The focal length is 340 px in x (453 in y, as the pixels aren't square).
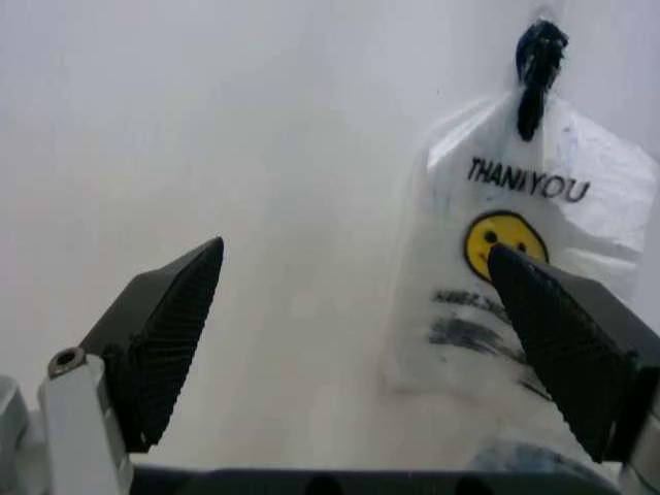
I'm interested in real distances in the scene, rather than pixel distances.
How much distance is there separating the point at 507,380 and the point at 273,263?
0.380 metres

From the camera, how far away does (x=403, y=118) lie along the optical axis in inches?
18.35

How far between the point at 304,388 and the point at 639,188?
1.599ft

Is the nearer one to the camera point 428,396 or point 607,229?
point 607,229

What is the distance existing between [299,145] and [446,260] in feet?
0.831

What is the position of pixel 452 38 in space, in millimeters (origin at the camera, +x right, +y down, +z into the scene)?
(167, -212, 449)

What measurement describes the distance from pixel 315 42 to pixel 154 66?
0.682ft

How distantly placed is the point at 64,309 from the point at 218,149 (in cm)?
29.0

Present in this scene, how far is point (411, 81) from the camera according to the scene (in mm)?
457

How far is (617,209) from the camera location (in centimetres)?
40.7

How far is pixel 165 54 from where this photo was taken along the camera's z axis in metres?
0.425

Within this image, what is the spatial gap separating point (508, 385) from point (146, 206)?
0.567m

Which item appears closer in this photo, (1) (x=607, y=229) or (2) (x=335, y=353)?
(1) (x=607, y=229)

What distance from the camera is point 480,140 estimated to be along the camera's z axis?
0.470m

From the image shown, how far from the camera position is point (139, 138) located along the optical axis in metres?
0.443

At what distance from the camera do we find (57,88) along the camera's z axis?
423 millimetres

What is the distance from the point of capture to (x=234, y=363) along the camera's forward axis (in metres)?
0.522

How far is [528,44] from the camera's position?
1.469 ft

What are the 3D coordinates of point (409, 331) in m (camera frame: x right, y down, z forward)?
(0.127, 0.096, 0.519)

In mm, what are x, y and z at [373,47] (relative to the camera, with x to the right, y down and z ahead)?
(61, -200, 443)
